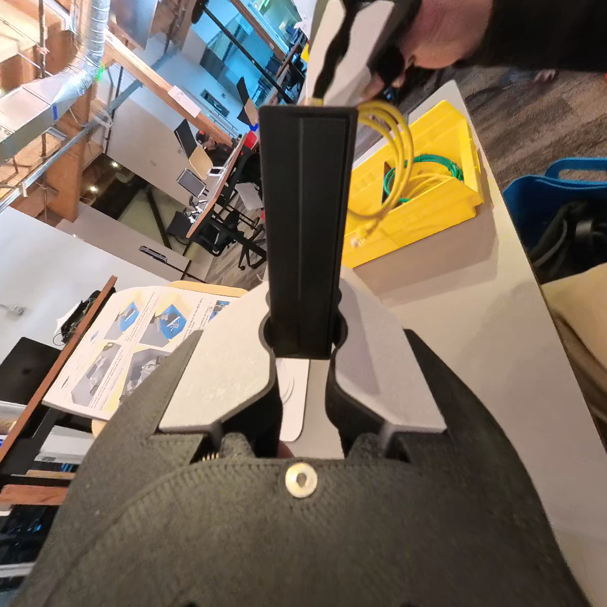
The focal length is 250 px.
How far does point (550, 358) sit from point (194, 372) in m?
0.364

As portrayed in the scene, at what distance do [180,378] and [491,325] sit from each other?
0.382 metres

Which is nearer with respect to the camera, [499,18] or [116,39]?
[499,18]

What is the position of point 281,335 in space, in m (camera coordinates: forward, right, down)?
(0.097, -0.008, 0.012)

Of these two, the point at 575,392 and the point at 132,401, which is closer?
the point at 132,401

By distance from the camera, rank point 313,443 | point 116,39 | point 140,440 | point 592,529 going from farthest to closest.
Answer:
point 116,39
point 313,443
point 592,529
point 140,440

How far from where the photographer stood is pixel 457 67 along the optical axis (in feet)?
0.886

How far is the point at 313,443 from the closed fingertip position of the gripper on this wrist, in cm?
42.2

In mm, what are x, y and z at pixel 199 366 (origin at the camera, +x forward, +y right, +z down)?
(78, -32, 19)

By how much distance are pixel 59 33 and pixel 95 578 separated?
18.356 feet

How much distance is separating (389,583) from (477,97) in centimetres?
225.9

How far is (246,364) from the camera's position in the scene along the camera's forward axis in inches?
3.09

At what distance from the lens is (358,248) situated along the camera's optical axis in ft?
1.732

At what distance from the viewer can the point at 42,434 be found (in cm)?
125.5

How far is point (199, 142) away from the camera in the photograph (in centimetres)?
388.1

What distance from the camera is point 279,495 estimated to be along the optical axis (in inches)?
1.85

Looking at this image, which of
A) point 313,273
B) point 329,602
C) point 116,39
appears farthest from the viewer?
point 116,39

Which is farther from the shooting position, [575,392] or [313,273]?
[575,392]

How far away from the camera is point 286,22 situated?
15.940 ft

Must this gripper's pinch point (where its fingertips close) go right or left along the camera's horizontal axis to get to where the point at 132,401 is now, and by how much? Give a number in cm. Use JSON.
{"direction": "left", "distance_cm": 4.6}

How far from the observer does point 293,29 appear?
4.911 meters

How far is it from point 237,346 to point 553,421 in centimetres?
33.7

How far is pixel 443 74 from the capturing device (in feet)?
6.276

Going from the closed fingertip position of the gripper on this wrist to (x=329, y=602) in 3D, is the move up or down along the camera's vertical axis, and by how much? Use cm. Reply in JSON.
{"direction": "down", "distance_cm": 5.3}

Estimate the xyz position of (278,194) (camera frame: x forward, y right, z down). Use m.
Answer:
(0.066, -0.007, -0.028)

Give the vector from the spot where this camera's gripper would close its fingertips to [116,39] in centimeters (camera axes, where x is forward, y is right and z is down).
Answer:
(329.1, -252.6, -355.1)

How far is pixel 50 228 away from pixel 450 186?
5.508m
